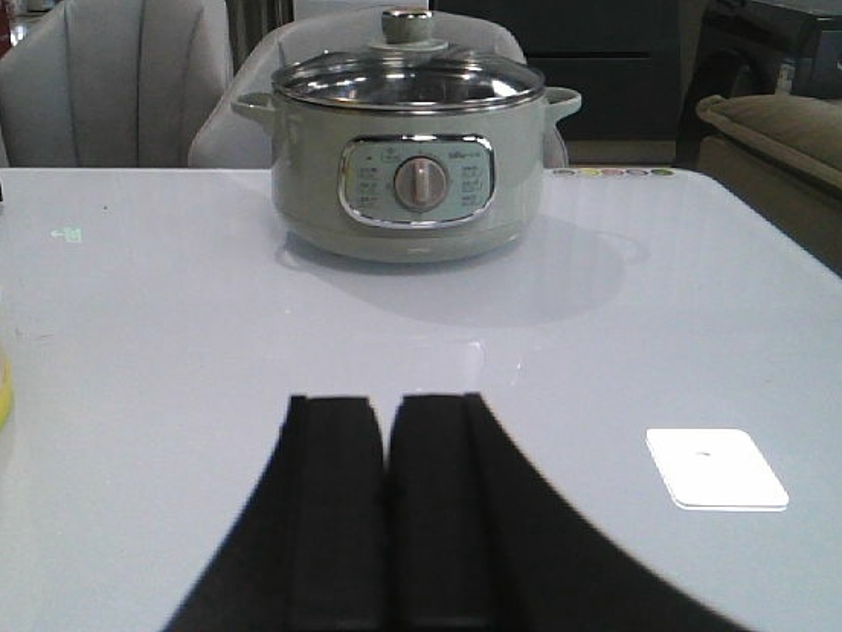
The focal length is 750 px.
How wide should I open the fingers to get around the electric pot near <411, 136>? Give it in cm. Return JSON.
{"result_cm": 26.0}
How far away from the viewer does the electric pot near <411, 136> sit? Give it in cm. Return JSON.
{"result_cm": 56.0}
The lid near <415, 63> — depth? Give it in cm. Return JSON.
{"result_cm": 63.6}
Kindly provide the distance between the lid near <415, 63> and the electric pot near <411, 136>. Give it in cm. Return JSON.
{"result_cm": 10.6}
